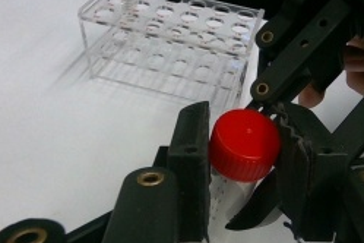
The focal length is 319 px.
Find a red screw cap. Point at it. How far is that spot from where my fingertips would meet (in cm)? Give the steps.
Where the fingertips would meet: at (240, 140), depth: about 11.4 cm
Red screw cap: at (243, 144), depth: about 8.8 cm
Forward = object depth - fingertip depth = 8.8 - 11.4 = -2.6 cm
Right of the fingertips: about -0.1 cm
Down from the fingertips: about -0.1 cm
Distance = sqrt(forward^2 + right^2 + down^2) = sqrt((-2.6)^2 + (-0.1)^2 + (-0.1)^2) = 2.6 cm
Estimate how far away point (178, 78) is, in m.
0.331
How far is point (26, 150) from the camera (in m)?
0.257
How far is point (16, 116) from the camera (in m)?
0.279
